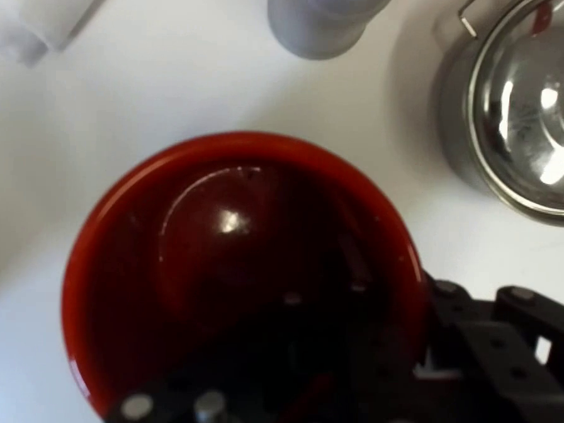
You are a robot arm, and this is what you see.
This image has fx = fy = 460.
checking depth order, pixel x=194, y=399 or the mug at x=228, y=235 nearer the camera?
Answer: pixel x=194, y=399
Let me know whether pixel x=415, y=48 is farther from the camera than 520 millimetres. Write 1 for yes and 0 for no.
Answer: 0
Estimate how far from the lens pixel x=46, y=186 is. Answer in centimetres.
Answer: 21.4 centimetres
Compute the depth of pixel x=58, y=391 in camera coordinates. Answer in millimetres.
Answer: 223 millimetres
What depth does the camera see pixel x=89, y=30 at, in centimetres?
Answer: 21.0 centimetres
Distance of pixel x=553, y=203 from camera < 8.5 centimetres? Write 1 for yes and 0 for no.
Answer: 0
